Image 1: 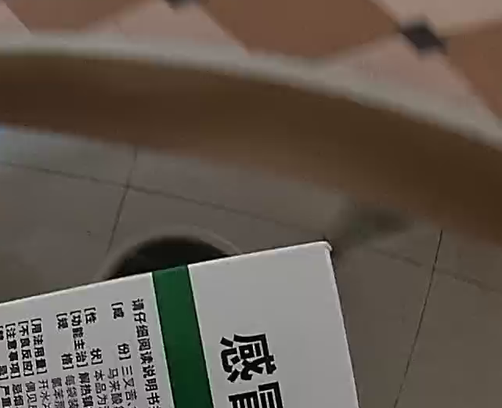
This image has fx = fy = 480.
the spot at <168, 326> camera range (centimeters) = 9
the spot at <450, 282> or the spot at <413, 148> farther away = spot at <450, 282>
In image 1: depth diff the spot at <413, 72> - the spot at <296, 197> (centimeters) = -80
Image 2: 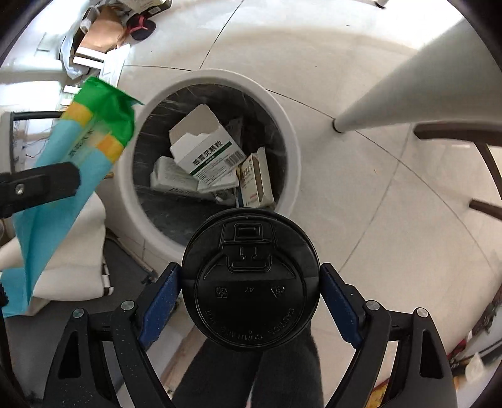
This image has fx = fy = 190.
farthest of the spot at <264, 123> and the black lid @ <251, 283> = spot at <264, 123>
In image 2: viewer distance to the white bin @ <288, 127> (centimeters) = 20
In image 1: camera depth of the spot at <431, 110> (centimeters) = 11
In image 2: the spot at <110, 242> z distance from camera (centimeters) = 64
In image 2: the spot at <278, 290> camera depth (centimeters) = 10
